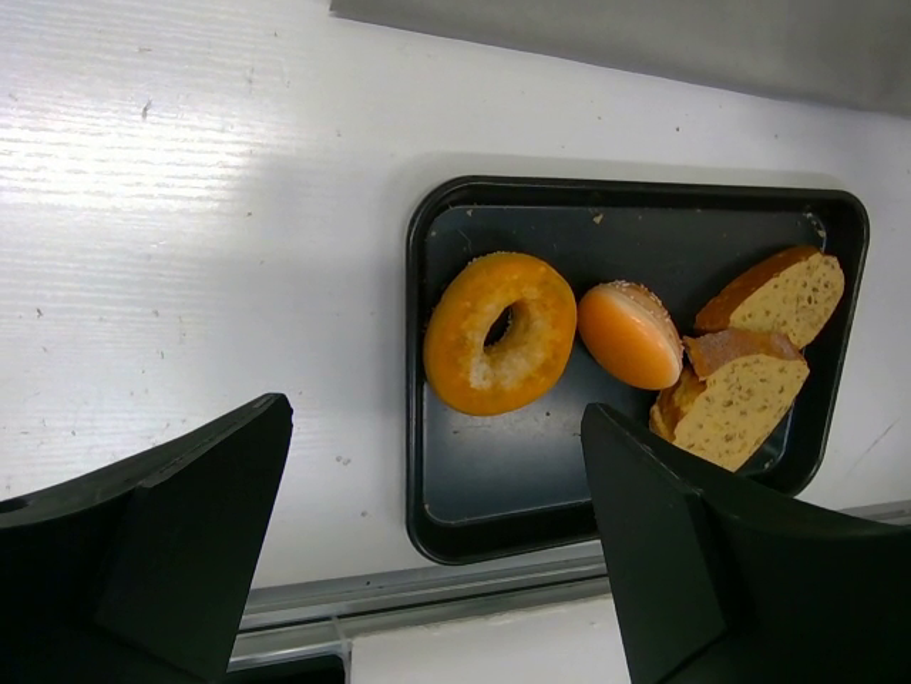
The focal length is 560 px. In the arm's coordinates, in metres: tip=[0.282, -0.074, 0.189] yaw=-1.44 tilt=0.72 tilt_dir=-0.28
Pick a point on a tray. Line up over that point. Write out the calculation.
Tray: pixel (469, 500)
Spot straight below the gripper: (340, 306)
Offset right in the image: about 0.080 m
Offset up in the image: about -0.135 m
Image right, in the arm's axes = (cos(yaw), sin(yaw)) = (cos(-1.44), sin(-1.44)) = (0.130, -0.991)
Image up, in the arm's axes = (-sin(yaw), cos(yaw)) = (0.991, 0.130)
Move = offset right * image right + offset up * image up = 0.080 * (0.130, -0.991) + (-0.135) * (0.991, 0.130) = (-0.123, -0.097) m
Goal = tip + move = (0.282, -0.074) + (-0.123, -0.097) = (0.159, -0.171) m
Distance to move = sqrt((-0.123)^2 + (-0.097)^2) = 0.157 m
Lined up already (within 0.02 m)? 0.157 >= 0.02, so no
